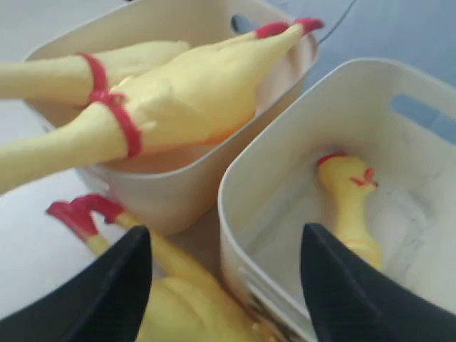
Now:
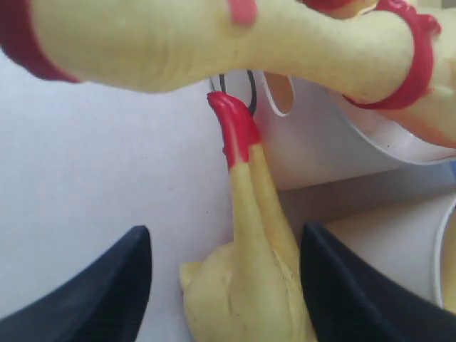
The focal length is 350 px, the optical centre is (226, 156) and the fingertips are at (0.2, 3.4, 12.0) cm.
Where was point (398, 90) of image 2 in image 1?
[128, 140]
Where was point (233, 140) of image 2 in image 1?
[76, 228]
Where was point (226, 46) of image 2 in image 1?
out of view
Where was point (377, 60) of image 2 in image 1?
[92, 136]
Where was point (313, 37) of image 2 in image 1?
[26, 155]
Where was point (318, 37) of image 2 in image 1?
[29, 153]
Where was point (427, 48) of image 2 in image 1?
[120, 110]
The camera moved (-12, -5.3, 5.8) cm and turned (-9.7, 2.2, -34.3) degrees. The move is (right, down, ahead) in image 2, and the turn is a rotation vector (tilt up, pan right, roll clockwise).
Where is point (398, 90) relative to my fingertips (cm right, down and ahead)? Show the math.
Same point in image 1: (128, 140)
Lens distortion: small
Corrected for the turn = (128, 140) rotated by (9.7, -2.2, 34.3) degrees = (155, 23)
Shift in x = 155 - 398 = -243 px
Pixels from centre = 155 - 226 = -71 px
Depth = (focal length * move right - pixels from centre * move ahead) / shift = (350 * (-12) - (-71) * 5.8) / (-243) = (-4200 - (-411.8)) / (-243) = -3788.2 / (-243) = 15.6 cm
Right of the camera = (x - centre x) * depth / focal length = (398 - 226) * 15.6 / 350 = 7.7 cm
Down from the camera = (y - centre y) * depth / focal length = (90 - 156) * 15.6 / 350 = -2.9 cm
Offset = (right, down, depth) - fingertips = (7.7, -2.9, 15.6) - (0.2, 3.4, 12.0) = (7.5, -6.3, 3.6) cm
Would the fingertips close on that exact spot? no
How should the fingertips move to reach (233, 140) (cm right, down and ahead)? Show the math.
Same point in image 1: (76, 228)
Lens distortion: small
Corrected for the turn = (76, 228) rotated by (9.7, -2.2, 34.3) degrees = (63, 70)
Shift in x = 63 - 233 = -170 px
Pixels from centre = 63 - 226 = -163 px
Depth = (focal length * move right - pixels from centre * move ahead) / shift = (350 * (-12) - (-163) * 5.8) / (-170) = (-4200 - (-945.4)) / (-170) = -3254.6 / (-170) = 19.1 cm
Right of the camera = (x - centre x) * depth / focal length = (233 - 226) * 19.1 / 350 = 0.4 cm
Down from the camera = (y - centre y) * depth / focal length = (140 - 156) * 19.1 / 350 = -0.9 cm
Offset = (right, down, depth) - fingertips = (0.4, -0.9, 19.1) - (0.2, 3.4, 12.0) = (0.2, -4.3, 7.1) cm
Would the fingertips close on that exact spot? no
